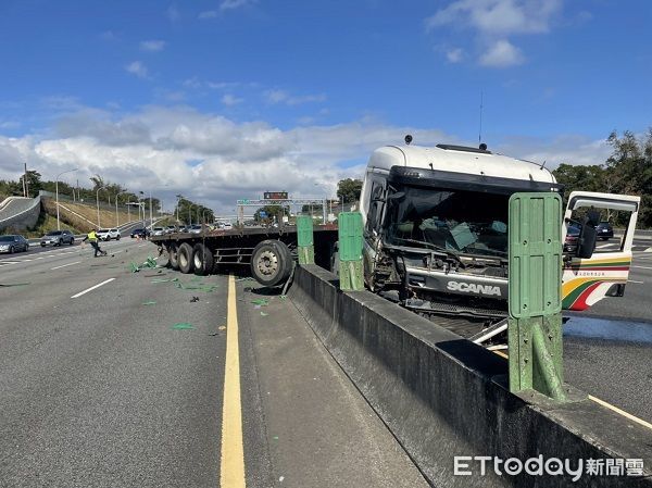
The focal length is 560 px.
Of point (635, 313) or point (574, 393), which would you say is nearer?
point (574, 393)

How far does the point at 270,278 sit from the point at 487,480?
1037 centimetres

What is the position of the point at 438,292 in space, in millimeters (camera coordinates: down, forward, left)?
(606, 6938, -1394)

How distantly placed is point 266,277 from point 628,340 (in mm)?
7769

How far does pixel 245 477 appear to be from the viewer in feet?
12.6

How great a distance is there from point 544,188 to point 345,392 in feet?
13.0

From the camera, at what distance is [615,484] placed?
2.26 m

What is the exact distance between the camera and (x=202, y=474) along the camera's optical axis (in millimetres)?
3906

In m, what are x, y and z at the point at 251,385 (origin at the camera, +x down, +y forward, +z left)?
(1.52, 6.01, 0.80)

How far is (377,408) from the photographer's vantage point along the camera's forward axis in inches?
196

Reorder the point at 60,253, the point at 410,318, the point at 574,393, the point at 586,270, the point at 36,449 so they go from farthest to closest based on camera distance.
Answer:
the point at 60,253 > the point at 586,270 > the point at 410,318 > the point at 36,449 > the point at 574,393

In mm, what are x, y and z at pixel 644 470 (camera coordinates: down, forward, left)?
(888, 2199, -1253)

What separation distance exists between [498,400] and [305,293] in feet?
25.2

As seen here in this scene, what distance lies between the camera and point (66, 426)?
4.84 meters

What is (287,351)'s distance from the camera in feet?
24.9

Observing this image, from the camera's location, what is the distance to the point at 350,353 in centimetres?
652

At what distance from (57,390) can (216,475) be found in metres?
2.90

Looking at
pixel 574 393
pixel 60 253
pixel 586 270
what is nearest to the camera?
pixel 574 393

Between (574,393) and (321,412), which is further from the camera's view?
(321,412)

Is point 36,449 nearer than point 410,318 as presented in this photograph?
Yes

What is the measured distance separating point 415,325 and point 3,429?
367 cm

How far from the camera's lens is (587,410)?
2.78 metres

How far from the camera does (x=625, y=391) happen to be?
227 inches
